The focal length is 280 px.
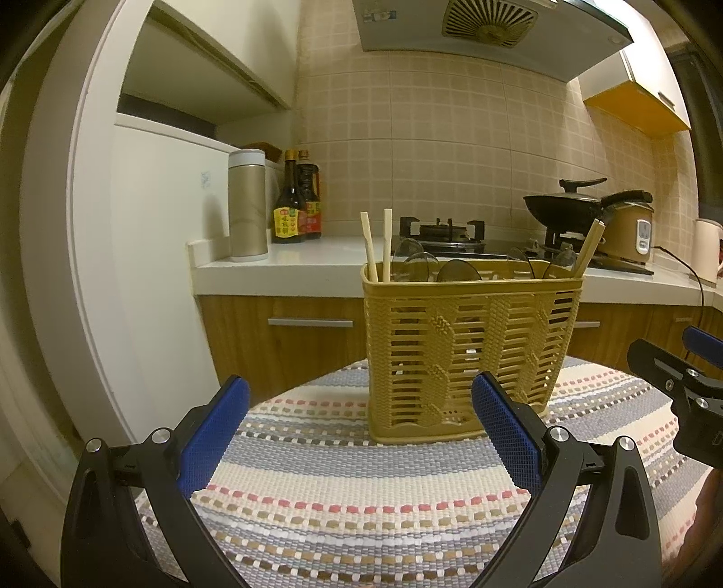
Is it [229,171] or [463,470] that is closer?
[463,470]

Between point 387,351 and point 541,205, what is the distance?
0.716 metres

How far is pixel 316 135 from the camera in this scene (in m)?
0.874

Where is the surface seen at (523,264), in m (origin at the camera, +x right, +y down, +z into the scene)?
(0.158, -0.035, 0.238)

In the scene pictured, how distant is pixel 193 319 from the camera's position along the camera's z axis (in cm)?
44.4

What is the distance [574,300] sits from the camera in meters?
0.181

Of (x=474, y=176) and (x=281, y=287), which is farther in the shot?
(x=474, y=176)

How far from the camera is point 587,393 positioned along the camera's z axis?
0.235 metres

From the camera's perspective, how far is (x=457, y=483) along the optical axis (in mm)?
172

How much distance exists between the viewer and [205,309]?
0.462m

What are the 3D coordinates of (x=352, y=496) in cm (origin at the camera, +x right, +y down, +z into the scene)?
(-0.7, 14.6, 17.0)

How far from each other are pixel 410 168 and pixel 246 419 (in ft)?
2.977

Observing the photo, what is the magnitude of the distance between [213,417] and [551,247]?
2.816 ft

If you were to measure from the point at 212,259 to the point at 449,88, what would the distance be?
0.976 meters

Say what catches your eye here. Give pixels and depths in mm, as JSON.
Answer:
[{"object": "yellow basket", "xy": [470, 344], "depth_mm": 187}, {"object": "striped mat", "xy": [344, 493], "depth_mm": 173}]

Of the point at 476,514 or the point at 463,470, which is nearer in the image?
the point at 476,514

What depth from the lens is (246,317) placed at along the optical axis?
45.7 cm

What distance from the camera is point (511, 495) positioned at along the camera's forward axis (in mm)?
150
